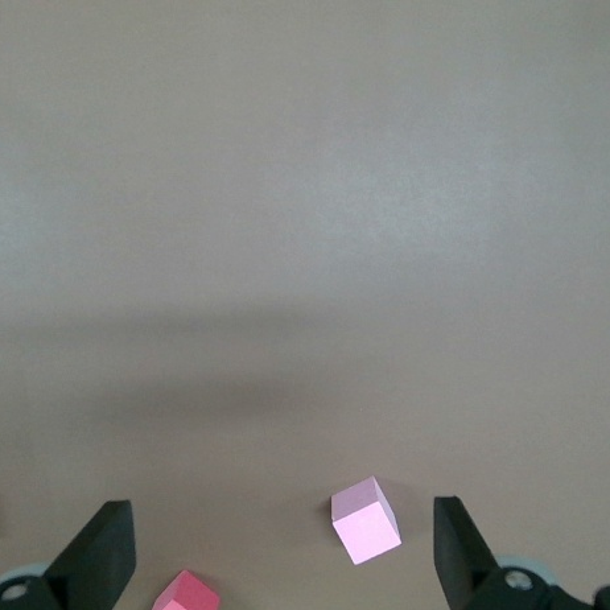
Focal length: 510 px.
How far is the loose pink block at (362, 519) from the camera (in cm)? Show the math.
Physical size ~ 8.3 cm
Endpoints: (347, 488), (380, 554)
Size in the image = sqrt((380 - 347)**2 + (554 - 488)**2) = 74 px
Depth = focal length * physical size / size in the image = 510 * 8.3 / 74 = 57.2 cm
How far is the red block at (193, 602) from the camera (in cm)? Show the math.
Physical size ~ 7.7 cm
Endpoints: (155, 602), (218, 602)
Size in the image = 218 - 155 = 63 px
Depth = focal length * physical size / size in the image = 510 * 7.7 / 63 = 62.3 cm
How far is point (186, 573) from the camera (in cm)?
64.7
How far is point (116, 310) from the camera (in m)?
0.61
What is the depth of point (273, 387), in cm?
61.8
